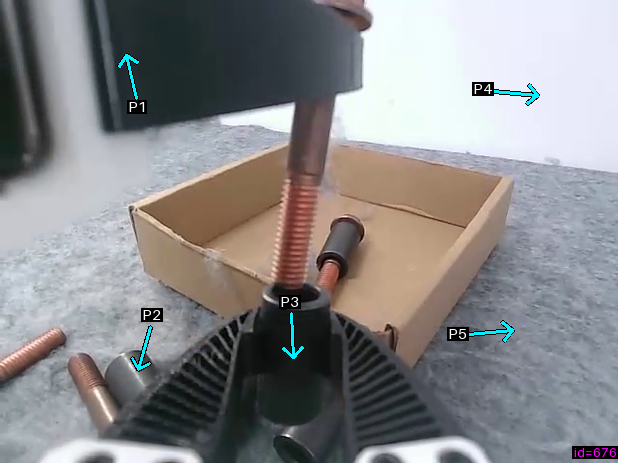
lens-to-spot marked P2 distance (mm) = 170
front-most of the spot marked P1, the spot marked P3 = spot marked P1
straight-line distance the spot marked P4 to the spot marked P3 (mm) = 327
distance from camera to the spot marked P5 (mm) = 199
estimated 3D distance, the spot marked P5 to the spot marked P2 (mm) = 161
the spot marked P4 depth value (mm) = 344
